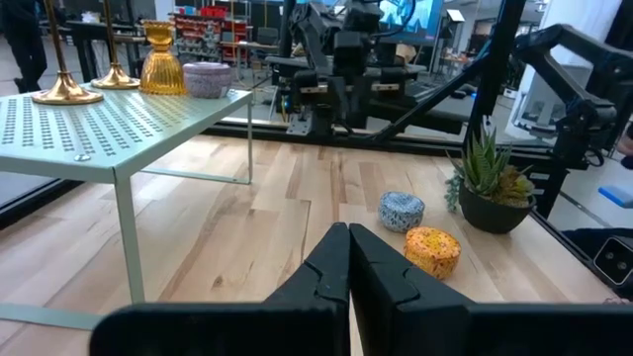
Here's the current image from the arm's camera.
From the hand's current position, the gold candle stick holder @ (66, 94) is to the left.
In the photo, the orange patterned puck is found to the right of the gripper.
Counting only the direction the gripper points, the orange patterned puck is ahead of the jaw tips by 22 centimetres.
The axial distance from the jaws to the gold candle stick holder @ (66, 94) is 29 centimetres.
